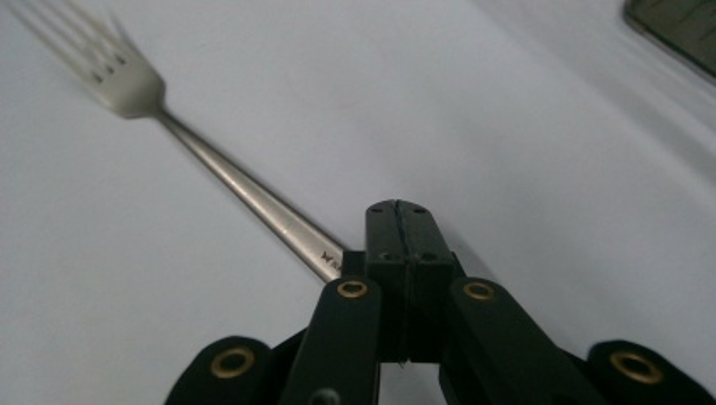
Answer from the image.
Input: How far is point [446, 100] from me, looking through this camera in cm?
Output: 13.0 cm
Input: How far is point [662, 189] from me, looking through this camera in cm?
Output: 11.0 cm
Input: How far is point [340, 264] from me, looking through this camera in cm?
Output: 10.1 cm
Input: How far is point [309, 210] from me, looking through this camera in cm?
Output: 12.1 cm
